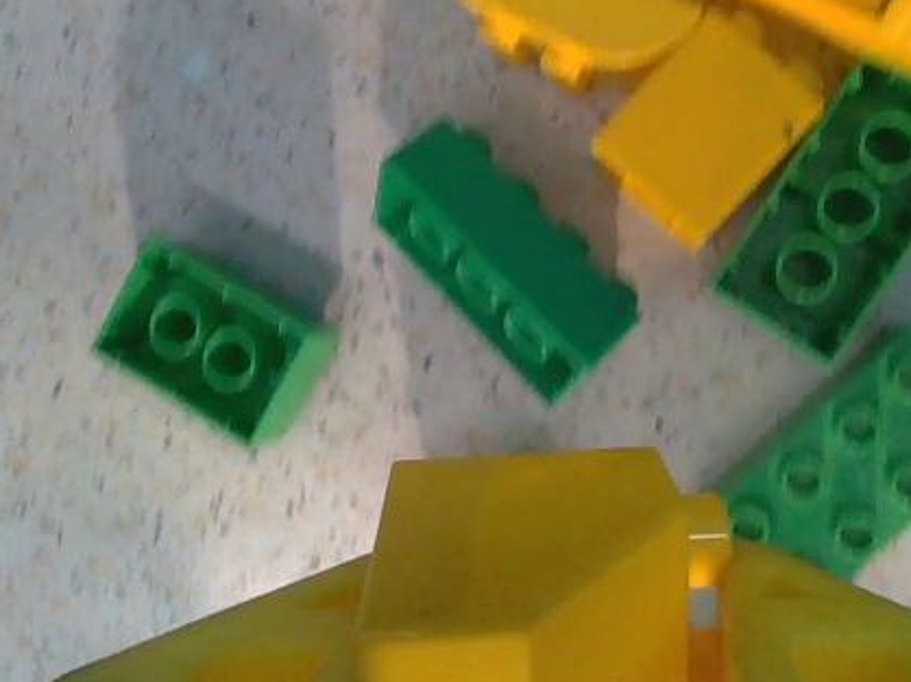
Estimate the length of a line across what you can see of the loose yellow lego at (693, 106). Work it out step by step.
True size ≈ 3.3 cm
Edges: (653, 70), (769, 175)
Apparent size = √((769 - 653)² + (175 - 70)²) = 156 px
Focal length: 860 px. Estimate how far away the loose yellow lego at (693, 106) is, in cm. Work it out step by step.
Distance from the camera = focal length × true size / apparent size = 860 × 3.3 / 156 = 18.2 cm
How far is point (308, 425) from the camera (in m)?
0.22
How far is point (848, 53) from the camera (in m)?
0.19
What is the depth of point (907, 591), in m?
0.20
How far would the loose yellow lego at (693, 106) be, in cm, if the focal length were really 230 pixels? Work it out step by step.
Distance from the camera = focal length × true size / apparent size = 230 × 3.3 / 156 = 4.9 cm
